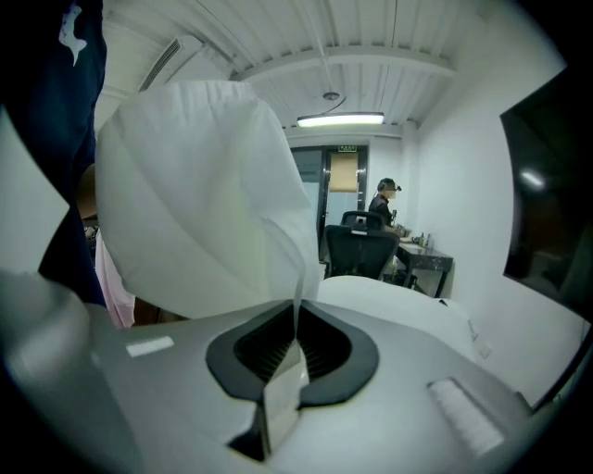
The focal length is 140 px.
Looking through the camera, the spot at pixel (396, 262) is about 2.0 metres away.
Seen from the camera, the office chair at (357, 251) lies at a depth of 0.9 metres.
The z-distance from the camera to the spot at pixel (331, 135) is 2.4 metres.
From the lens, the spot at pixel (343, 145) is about 2.5 metres away.
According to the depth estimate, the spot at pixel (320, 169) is 2.9 metres from the camera.
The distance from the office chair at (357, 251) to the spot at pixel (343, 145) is 2.4 metres.
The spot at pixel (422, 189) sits 1.7 metres from the camera.
